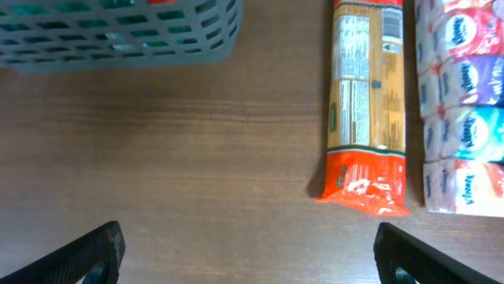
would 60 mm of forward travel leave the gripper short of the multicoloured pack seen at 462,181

yes

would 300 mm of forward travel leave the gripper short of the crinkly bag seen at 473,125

no

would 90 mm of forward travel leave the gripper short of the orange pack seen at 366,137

yes

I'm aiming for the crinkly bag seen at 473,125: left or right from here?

right

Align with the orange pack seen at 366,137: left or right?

right

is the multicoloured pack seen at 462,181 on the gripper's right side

yes

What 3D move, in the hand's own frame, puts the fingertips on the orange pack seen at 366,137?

right: 123 mm, down: 38 mm and forward: 178 mm

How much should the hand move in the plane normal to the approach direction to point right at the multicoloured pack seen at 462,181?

right: 200 mm and down: 63 mm

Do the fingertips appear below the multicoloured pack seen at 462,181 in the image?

yes

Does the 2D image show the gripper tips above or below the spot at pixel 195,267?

above

